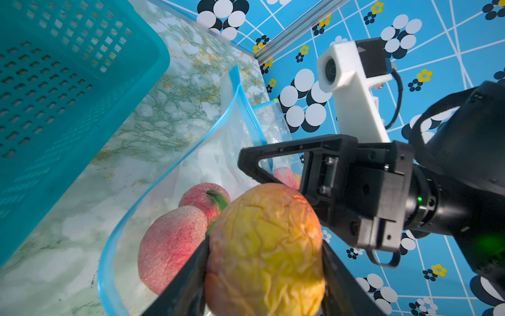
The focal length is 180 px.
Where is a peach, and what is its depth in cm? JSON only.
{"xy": [265, 252], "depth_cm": 7.4}
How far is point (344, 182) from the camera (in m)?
0.134
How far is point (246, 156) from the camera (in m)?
0.138
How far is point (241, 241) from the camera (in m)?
0.077
